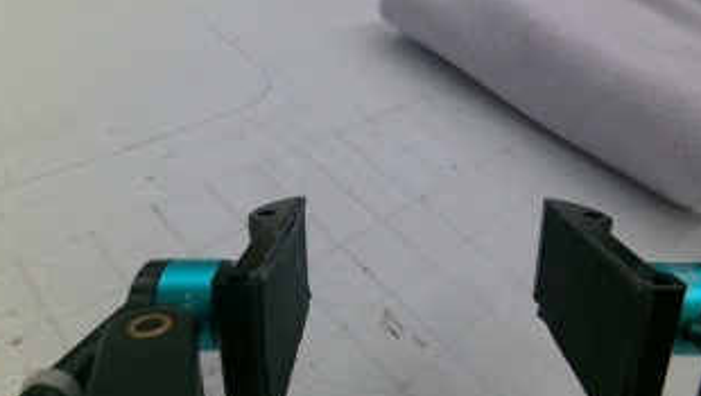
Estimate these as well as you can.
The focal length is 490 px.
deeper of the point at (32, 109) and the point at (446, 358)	point at (32, 109)
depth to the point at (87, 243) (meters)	0.15
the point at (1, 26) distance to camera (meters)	0.23
